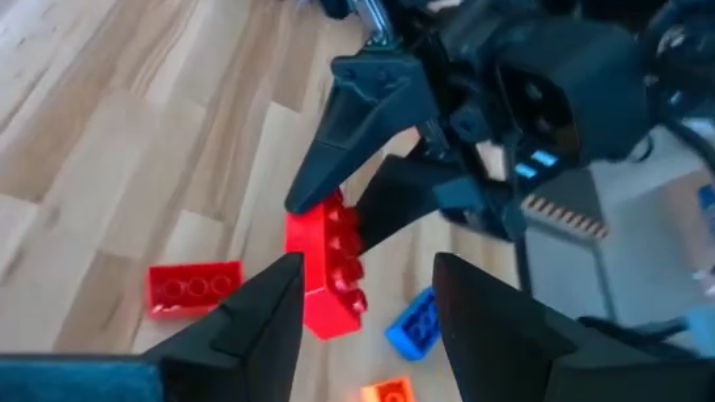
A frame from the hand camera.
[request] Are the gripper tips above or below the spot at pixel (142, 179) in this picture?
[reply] below
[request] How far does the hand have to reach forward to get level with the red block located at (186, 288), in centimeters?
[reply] 15
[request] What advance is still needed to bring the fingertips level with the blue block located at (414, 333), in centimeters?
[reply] 20
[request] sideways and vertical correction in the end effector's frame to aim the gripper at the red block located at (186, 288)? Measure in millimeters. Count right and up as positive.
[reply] -113, -100
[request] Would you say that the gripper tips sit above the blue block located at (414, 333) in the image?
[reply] yes
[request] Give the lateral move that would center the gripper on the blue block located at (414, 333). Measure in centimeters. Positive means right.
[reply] 5
